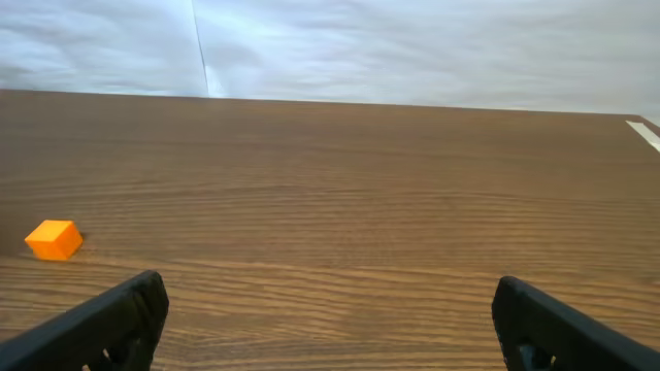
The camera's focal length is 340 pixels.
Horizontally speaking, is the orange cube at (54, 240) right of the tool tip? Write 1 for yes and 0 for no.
0

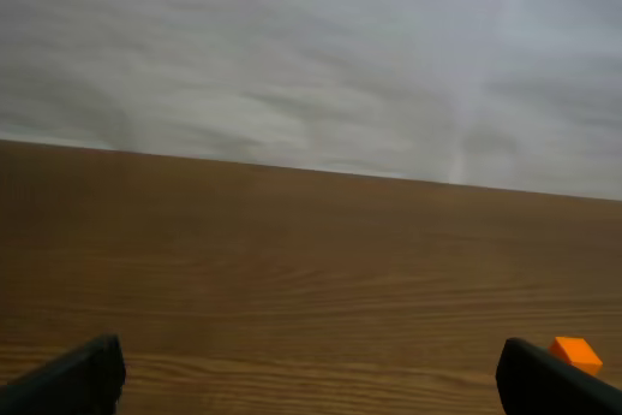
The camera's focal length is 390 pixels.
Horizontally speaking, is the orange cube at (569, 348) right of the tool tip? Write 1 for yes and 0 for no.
1

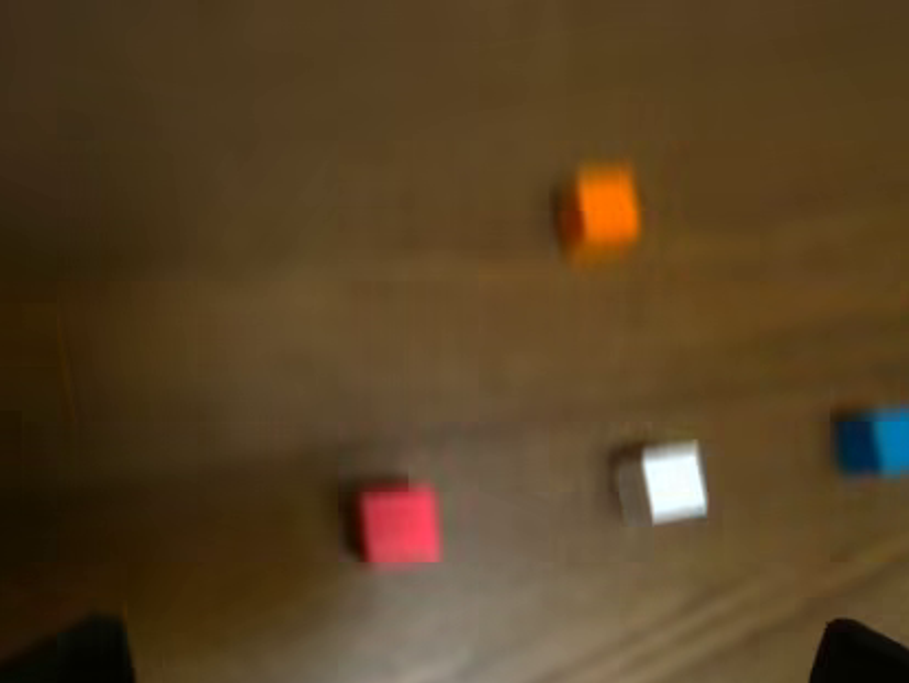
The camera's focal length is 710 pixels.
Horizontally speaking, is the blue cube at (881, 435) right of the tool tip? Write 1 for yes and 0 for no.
1

